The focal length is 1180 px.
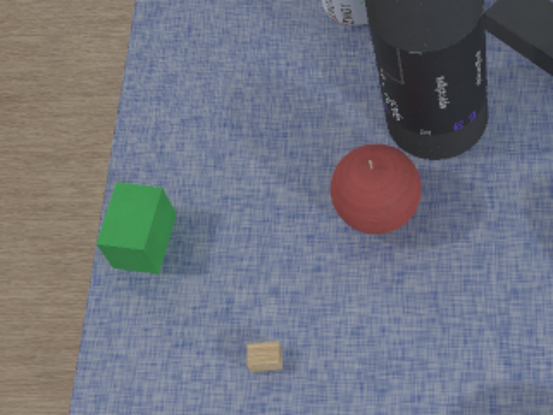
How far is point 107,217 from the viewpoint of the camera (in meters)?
0.97

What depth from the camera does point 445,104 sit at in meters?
0.92

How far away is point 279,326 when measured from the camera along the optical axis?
94.8 cm

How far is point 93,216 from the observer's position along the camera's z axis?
211.5cm

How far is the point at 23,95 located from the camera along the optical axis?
2.27 m

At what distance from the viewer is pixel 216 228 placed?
1001 millimetres

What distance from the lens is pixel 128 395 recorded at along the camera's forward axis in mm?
943

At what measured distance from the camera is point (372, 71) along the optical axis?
3.443 feet

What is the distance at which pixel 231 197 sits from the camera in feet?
3.32
